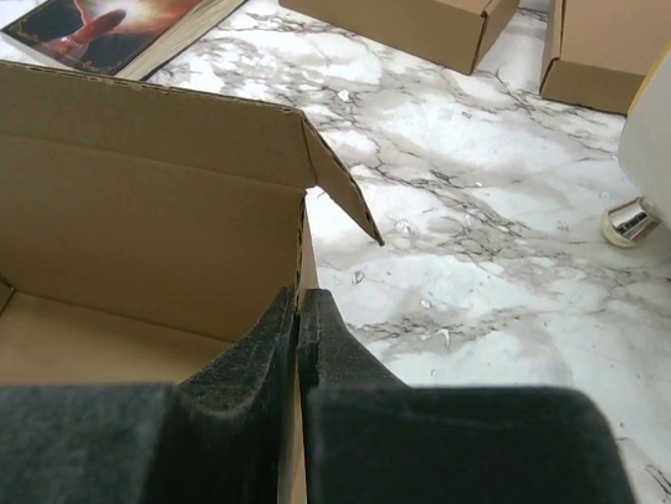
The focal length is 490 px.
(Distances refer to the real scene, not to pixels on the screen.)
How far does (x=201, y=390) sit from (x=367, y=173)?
265mm

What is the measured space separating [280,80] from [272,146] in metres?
0.255

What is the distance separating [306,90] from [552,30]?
7.36 inches

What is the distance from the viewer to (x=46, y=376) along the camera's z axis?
0.256m

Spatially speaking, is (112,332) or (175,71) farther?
(175,71)

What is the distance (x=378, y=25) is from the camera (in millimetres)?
380

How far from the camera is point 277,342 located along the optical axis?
99 mm

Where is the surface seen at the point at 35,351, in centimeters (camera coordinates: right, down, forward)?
(-16.3, 5.4, 26.1)

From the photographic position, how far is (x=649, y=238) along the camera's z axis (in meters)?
0.297

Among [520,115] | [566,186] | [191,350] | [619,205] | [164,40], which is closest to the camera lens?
[191,350]

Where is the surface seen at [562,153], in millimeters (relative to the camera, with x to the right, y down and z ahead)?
(154, -67, 332)

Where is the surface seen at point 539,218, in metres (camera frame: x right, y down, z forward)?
(0.127, -0.021, 0.306)

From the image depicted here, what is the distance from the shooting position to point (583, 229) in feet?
0.989

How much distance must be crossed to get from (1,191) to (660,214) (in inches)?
11.57

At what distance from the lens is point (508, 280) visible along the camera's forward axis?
28.5cm

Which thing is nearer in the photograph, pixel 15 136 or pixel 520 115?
pixel 15 136

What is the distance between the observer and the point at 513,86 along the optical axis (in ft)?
1.198

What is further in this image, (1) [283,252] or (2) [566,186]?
(2) [566,186]

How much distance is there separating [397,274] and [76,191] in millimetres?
176

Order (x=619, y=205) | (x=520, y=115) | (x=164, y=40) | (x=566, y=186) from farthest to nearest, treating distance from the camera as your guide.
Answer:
(x=164, y=40) → (x=520, y=115) → (x=566, y=186) → (x=619, y=205)

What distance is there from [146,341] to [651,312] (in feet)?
0.914

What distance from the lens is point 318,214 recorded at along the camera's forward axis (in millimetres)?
309

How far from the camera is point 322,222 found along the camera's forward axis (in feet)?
1.006
